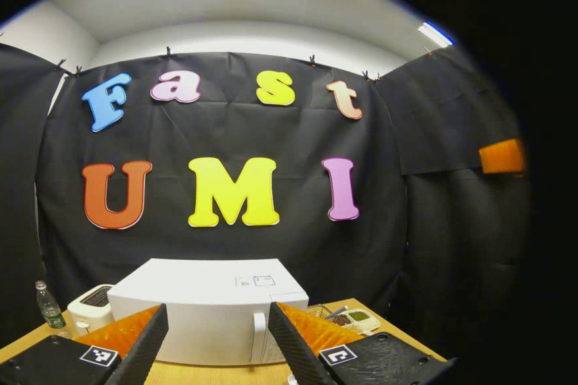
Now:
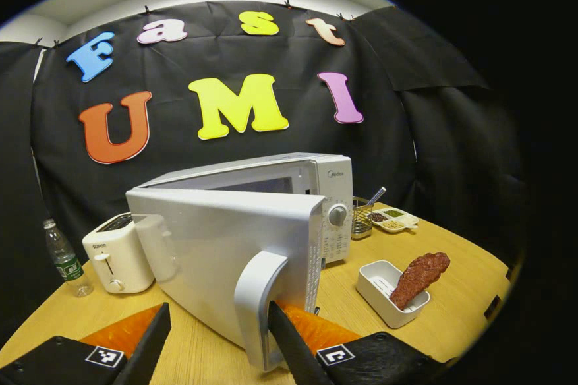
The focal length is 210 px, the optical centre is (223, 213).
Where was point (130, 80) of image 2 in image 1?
[135, 143]
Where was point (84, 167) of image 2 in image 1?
[81, 224]
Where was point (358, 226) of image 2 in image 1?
hidden
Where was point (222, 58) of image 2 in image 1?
[228, 132]
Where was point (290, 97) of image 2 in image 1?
[288, 187]
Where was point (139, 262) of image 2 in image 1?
hidden
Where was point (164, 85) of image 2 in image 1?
[166, 156]
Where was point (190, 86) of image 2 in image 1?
[190, 164]
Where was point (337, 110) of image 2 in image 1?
[332, 205]
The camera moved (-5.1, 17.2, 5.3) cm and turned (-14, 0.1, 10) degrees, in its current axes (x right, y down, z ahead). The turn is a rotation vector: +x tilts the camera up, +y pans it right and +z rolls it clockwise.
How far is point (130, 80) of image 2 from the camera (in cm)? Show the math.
Same point in image 1: (135, 143)
Lens distortion: too large to triangulate
Estimated depth ≈ 60.4 cm
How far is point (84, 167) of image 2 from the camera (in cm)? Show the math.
Same point in image 1: (81, 224)
Lens distortion: too large to triangulate
Estimated depth ≈ 65.0 cm
